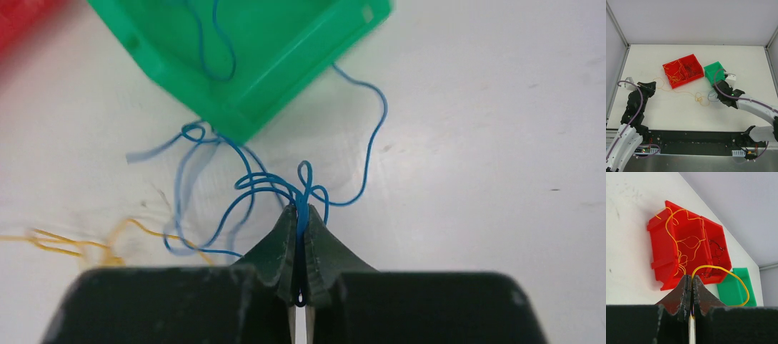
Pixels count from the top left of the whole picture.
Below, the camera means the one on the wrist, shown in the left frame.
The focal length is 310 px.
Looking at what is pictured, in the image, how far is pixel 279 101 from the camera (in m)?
0.185

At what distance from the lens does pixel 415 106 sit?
21.2 cm

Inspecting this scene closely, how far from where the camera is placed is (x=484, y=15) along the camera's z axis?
206 millimetres

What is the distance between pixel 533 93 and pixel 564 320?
0.156m

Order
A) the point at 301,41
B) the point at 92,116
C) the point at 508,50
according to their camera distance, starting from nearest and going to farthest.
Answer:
1. the point at 301,41
2. the point at 508,50
3. the point at 92,116

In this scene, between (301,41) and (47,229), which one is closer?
(301,41)

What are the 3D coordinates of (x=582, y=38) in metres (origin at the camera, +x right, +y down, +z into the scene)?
(0.184, -0.089, 0.202)

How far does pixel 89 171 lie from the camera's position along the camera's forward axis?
23.4 centimetres

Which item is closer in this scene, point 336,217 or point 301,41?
point 301,41

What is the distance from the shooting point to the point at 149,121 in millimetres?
228

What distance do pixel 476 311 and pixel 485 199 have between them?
0.211 metres

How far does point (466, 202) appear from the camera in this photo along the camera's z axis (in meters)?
0.212

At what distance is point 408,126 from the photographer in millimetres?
213

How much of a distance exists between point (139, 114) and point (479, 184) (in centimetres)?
24.8

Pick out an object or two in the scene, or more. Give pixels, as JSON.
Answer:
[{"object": "blue wire", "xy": [307, 190]}, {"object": "green bin", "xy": [272, 57]}]

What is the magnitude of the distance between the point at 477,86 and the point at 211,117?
0.176 metres

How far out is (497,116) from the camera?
0.208 m

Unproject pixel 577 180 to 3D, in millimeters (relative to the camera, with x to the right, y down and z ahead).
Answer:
(184, 4, 206)
